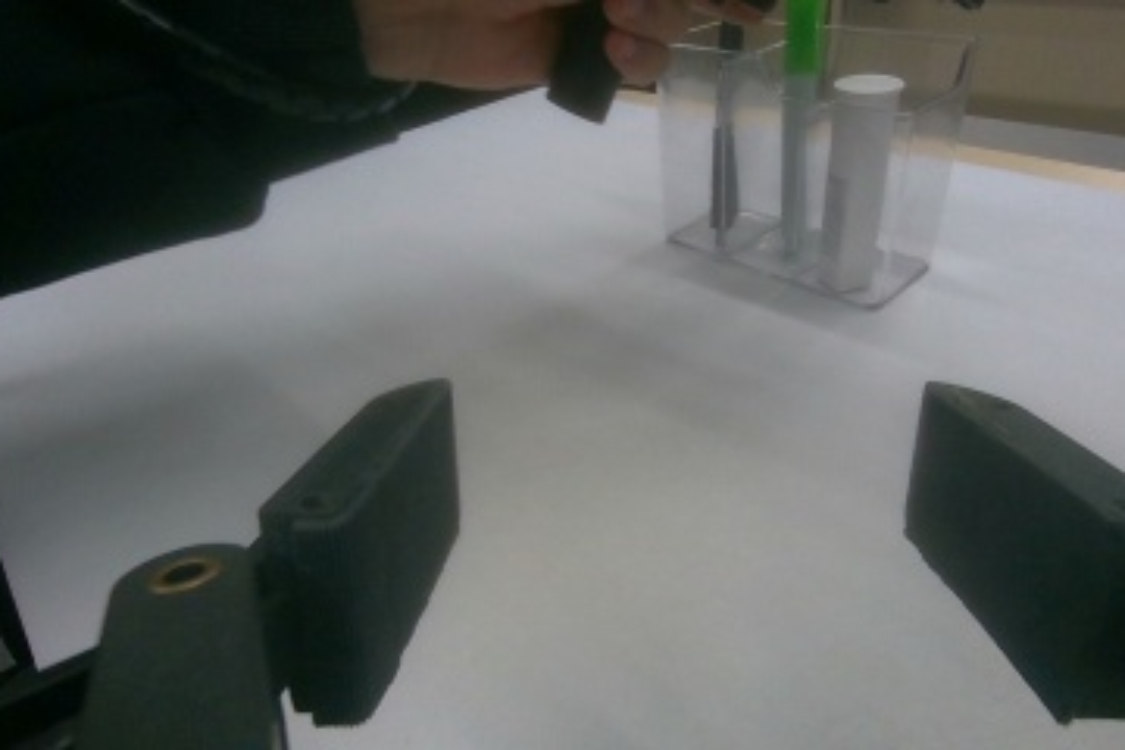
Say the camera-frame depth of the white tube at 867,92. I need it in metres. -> The camera is 0.263 m from the white tube at 867,92.
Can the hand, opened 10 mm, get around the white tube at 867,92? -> no
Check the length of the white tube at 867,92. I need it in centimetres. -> 8.9 cm, roughly.
